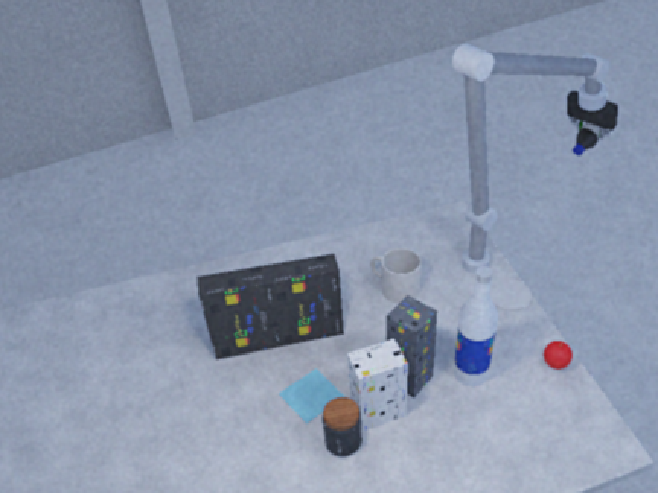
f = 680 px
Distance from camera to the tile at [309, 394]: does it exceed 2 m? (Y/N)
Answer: N
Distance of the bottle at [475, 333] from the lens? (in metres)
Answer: 1.29 m
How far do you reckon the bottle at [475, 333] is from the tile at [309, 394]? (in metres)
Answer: 0.37 m
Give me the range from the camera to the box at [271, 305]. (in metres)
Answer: 1.43 m
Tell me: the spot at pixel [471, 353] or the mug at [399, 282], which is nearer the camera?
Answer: The spot at pixel [471, 353]
